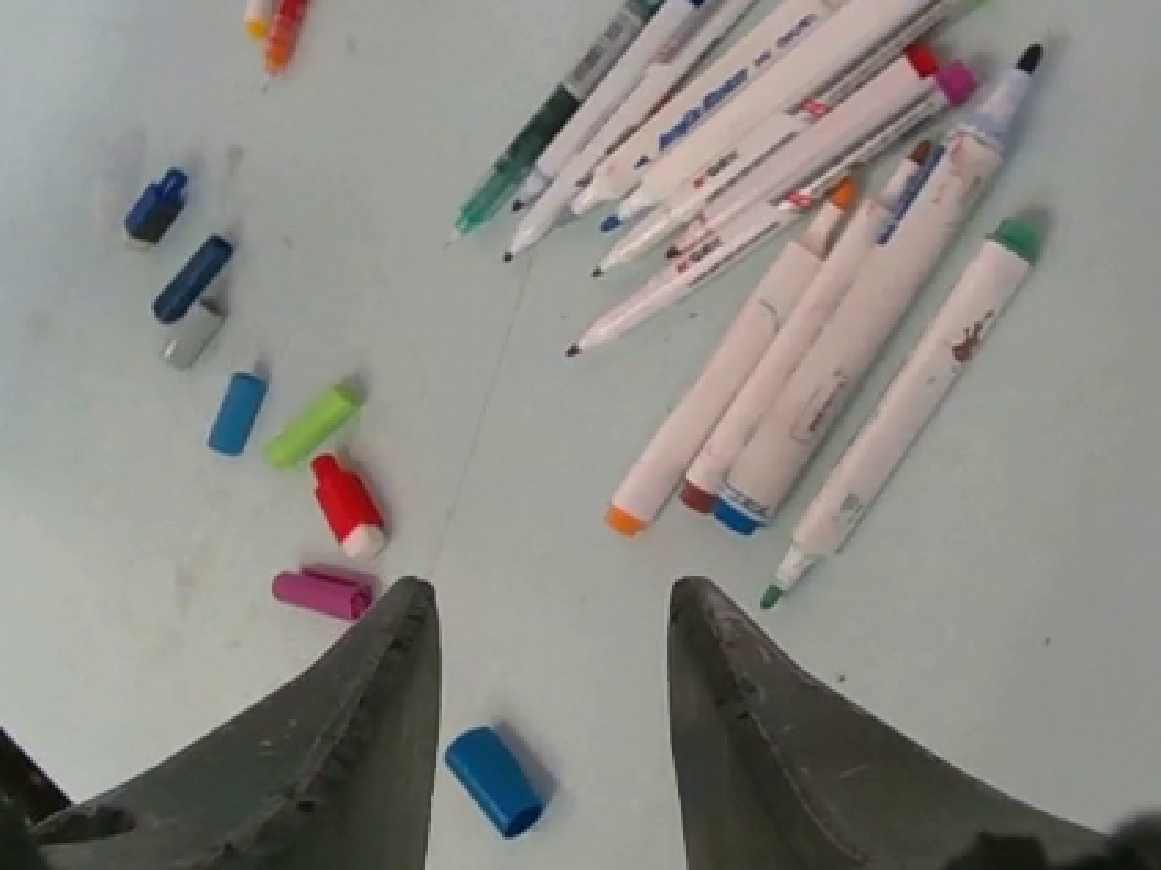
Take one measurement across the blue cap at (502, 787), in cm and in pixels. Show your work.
Real size ≈ 3.4 cm
Edges: (461, 733), (530, 825)
Size in pixels = √((530 − 461)² + (825 − 733)²) = 115 px
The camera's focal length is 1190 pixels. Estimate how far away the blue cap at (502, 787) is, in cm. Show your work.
Depth = focal length × real size ÷ size in pixels = 1190 × 3.4 ÷ 115 = 35.2 cm
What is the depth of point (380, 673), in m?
0.11
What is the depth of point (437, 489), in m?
0.38
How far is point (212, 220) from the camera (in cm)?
48.0
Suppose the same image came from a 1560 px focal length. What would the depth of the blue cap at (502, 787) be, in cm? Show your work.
Depth = focal length × real size ÷ size in pixels = 1560 × 3.4 ÷ 115 = 46.1 cm
